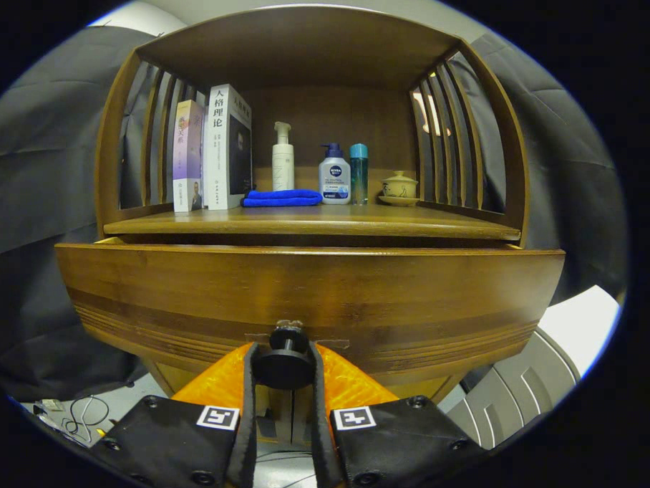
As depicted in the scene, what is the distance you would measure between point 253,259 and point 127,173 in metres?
0.842

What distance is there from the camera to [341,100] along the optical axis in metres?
0.485

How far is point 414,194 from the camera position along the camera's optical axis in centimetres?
46.1

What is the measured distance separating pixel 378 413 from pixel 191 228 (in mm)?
242

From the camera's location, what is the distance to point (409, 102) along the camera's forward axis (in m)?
0.482

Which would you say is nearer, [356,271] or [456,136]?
[356,271]

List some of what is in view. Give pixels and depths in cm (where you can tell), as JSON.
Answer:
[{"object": "wooden cabinet", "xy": [473, 94]}, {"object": "round black drawer knob", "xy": [284, 360], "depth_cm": 11.3}, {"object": "brown wooden countertop", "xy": [398, 220]}, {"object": "tall white pump bottle", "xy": [283, 159], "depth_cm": 42.0}, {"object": "slim teal bottle", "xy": [359, 172], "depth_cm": 44.2}, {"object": "folded blue cloth", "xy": [282, 198], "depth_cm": 38.8}]

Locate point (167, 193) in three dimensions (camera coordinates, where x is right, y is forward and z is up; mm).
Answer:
(-284, 350, 113)

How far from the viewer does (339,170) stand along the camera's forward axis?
0.425 metres

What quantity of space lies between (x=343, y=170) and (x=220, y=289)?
356 millimetres

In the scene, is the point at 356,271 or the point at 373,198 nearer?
the point at 356,271

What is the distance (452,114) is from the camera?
324mm

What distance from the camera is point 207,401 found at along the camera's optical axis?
0.067m

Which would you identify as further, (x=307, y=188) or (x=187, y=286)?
(x=307, y=188)

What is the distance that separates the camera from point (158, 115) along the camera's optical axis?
29.8cm

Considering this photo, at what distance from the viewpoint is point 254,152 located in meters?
0.504

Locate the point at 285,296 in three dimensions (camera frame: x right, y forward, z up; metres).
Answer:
(-0.025, 0.151, -0.040)

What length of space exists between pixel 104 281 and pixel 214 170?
0.841ft
